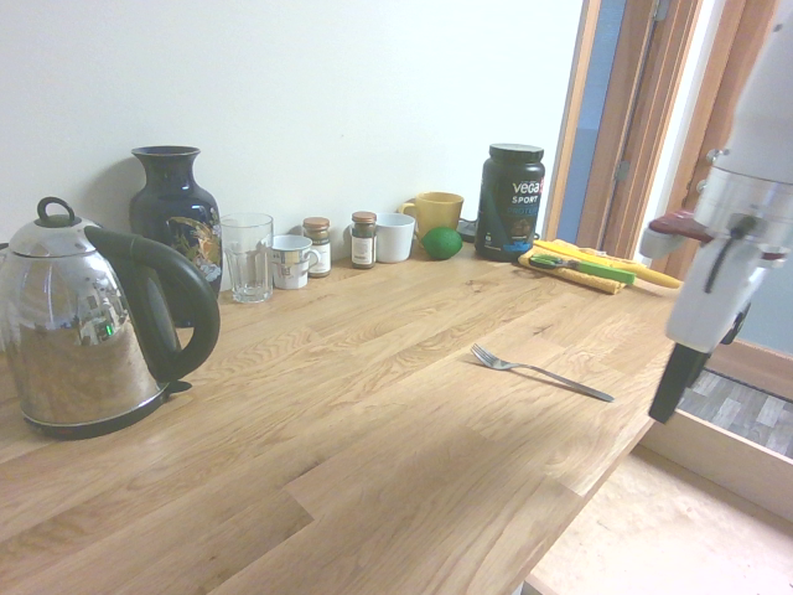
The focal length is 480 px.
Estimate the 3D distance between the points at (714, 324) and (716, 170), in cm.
13.2
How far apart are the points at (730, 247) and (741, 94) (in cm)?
13.5
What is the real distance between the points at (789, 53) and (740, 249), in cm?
14.0
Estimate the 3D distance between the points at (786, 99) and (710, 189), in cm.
7.9
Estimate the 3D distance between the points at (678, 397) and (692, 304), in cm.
11.5
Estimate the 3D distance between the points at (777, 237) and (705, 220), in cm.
5.1
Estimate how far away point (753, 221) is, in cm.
37.5
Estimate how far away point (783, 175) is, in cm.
35.8
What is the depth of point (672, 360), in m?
0.43
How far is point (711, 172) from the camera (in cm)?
40.6
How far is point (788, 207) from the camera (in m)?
0.36
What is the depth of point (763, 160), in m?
0.36
